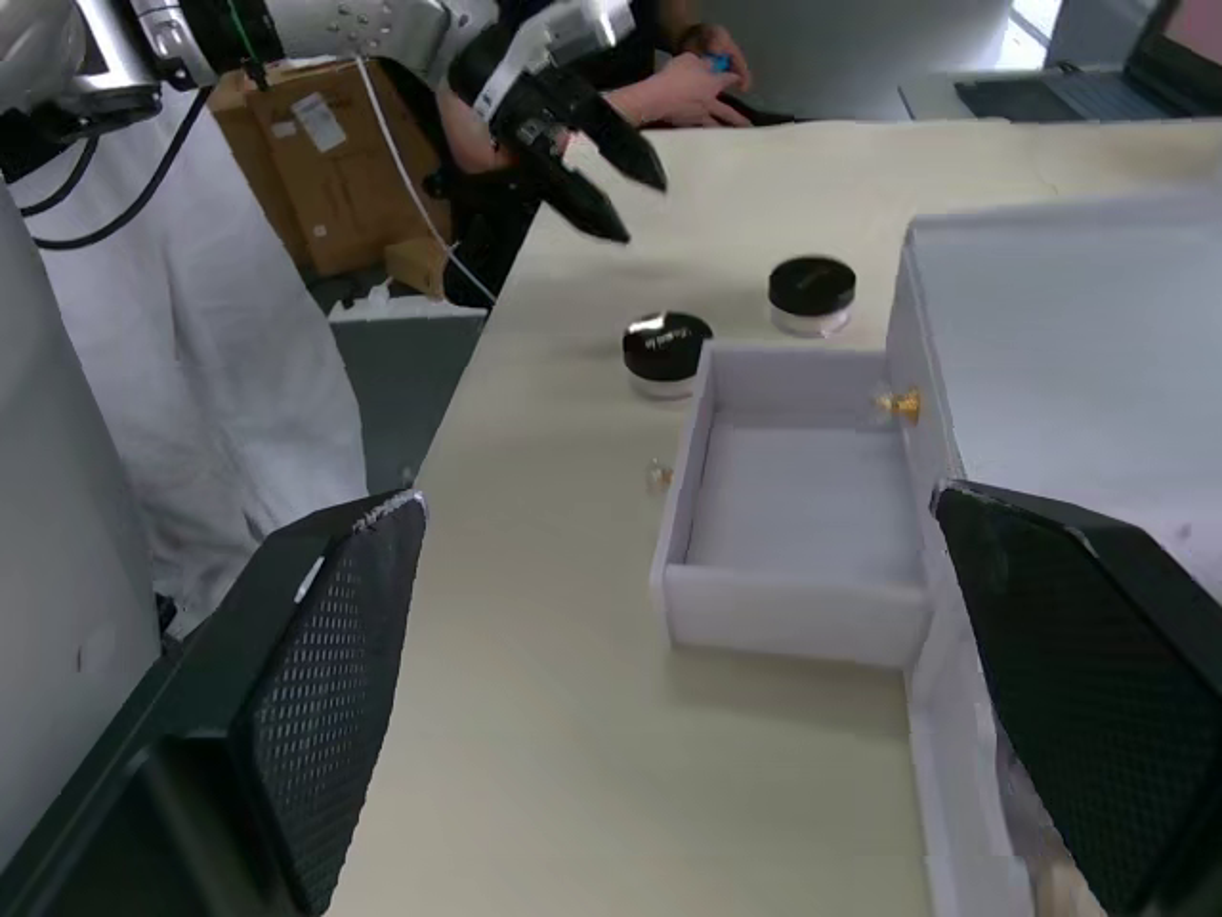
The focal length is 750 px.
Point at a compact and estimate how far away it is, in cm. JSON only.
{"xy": [663, 342], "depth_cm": 42.8}
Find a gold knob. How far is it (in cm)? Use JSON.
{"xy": [905, 405], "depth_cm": 28.8}
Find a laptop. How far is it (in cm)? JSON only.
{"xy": [1169, 77], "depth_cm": 91.6}
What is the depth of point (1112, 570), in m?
0.07
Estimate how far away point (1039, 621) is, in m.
0.08
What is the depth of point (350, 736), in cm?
7.4
